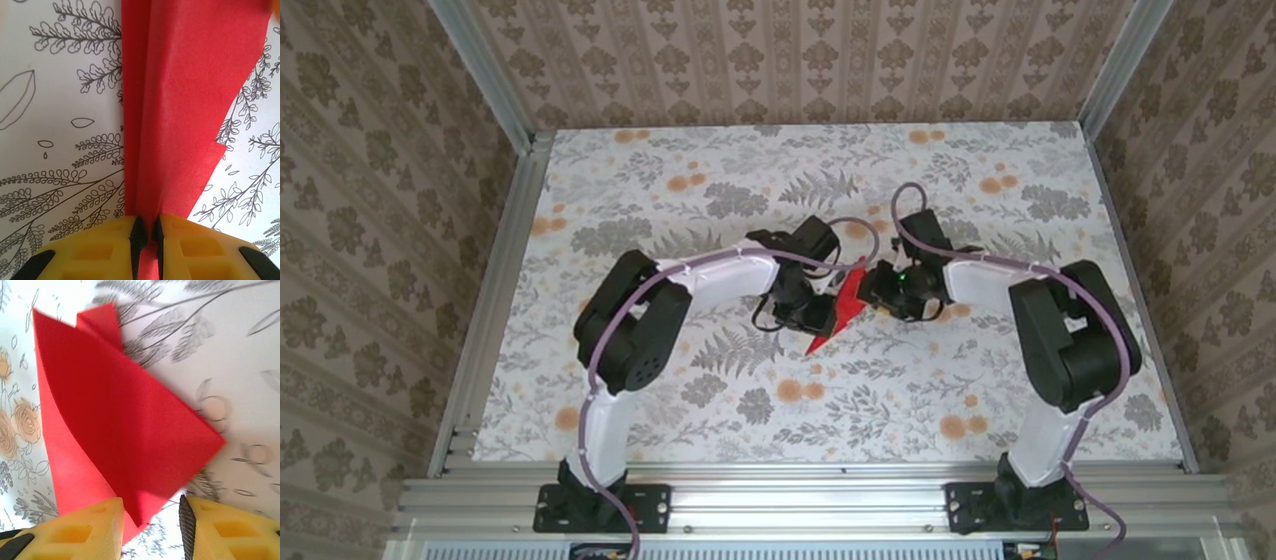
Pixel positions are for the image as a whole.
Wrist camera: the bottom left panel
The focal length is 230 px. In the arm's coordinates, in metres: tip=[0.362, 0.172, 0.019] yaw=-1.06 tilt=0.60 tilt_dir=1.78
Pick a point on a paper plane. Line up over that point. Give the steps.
Paper plane: at (120, 408)
Spot straight below the gripper: (159, 500)
Error right in the picture ~ -0.013 m
Error up in the picture ~ 0.040 m
Picture right, in the arm's axes = (cos(yaw), sin(yaw)) = (cos(-1.06), sin(-1.06)) = (0.489, -0.872)
Picture up, in the arm's axes = (-sin(yaw), cos(yaw)) = (0.872, 0.489)
Move = error right * picture right + error up * picture up = -0.013 * (0.489, -0.872) + 0.040 * (0.872, 0.489) = (0.029, 0.031) m
Goal = tip + move = (0.362, 0.172) + (0.029, 0.031) = (0.391, 0.203) m
Length of the move = sqrt(0.029**2 + 0.031**2) = 0.042 m
Lined up already (within 0.02 m)? 0.042 >= 0.02, so no
